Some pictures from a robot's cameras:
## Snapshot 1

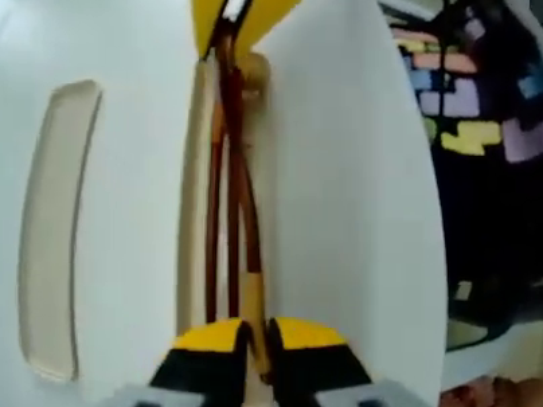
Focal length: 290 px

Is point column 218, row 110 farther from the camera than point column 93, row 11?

no

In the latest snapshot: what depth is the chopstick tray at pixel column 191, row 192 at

168mm

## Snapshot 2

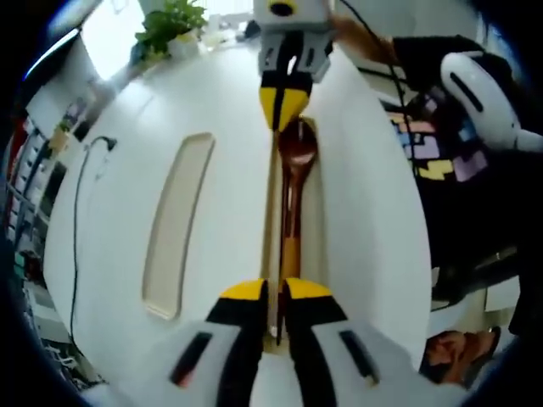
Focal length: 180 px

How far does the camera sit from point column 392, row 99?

356mm

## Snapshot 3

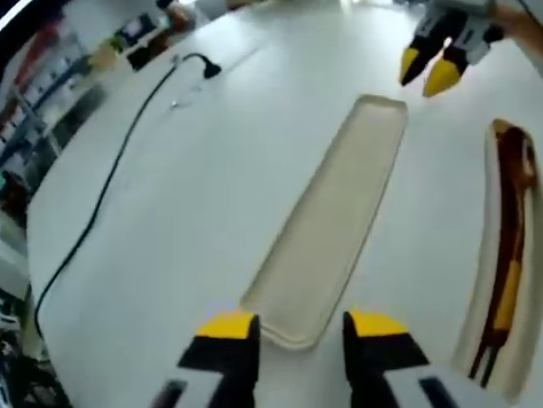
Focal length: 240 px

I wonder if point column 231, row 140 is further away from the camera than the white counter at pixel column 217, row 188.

yes

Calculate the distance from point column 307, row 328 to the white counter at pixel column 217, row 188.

141mm

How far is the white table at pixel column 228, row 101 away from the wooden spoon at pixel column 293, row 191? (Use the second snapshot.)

218mm

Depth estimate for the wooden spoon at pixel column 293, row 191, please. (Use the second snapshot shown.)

164mm

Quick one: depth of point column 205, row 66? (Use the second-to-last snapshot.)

410mm

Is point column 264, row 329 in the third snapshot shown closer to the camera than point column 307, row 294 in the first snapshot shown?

yes

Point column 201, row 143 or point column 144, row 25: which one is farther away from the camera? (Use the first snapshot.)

point column 144, row 25

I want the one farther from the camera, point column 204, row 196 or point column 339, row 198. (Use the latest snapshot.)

point column 204, row 196

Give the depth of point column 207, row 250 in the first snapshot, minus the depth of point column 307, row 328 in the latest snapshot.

30mm

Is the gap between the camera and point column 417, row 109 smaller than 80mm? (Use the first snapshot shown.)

no

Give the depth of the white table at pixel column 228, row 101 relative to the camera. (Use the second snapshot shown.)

268mm

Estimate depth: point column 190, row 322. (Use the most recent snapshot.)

152mm

